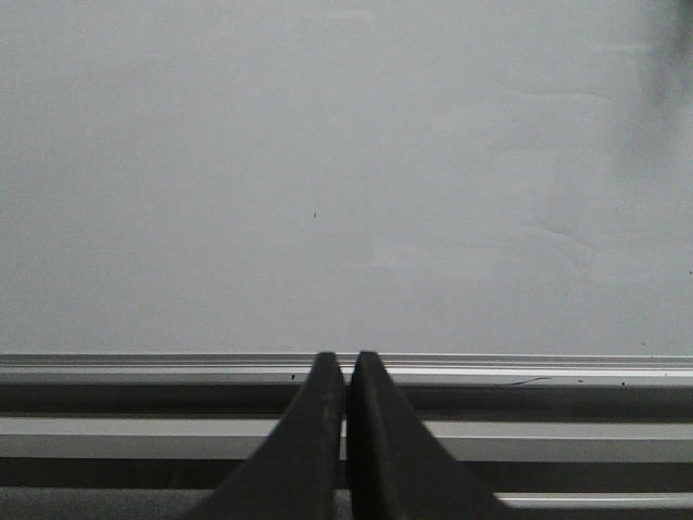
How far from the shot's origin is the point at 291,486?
66 millimetres

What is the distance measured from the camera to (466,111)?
253mm

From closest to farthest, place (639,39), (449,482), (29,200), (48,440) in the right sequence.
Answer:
(449,482)
(639,39)
(29,200)
(48,440)

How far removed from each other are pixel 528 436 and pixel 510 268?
0.114 metres

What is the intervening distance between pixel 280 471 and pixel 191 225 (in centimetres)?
22.3

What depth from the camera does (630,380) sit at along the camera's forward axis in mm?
307

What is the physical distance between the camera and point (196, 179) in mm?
268

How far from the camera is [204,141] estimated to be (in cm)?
26.1

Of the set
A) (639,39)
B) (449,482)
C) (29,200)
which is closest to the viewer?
(449,482)

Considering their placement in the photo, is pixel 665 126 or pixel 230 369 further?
pixel 230 369

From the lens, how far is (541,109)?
0.826ft

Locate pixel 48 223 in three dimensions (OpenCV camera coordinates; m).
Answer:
(-0.155, -0.008, 0.279)

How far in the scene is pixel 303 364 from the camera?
12.17 inches

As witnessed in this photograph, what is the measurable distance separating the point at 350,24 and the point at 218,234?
12.3 cm

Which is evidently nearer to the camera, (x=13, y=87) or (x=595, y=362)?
(x=13, y=87)

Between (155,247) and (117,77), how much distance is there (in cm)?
8.6

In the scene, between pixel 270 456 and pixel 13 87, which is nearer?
pixel 270 456

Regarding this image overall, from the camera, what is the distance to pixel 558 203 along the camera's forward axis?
0.882ft

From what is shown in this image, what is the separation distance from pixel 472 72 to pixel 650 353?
18.9 centimetres

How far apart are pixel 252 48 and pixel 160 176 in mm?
78

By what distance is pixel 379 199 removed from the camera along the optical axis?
27.0 centimetres

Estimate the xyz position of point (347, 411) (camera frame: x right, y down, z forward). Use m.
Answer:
(0.000, 0.032, 0.099)

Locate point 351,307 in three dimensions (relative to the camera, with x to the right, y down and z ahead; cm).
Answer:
(0.2, 3.8, 29.4)
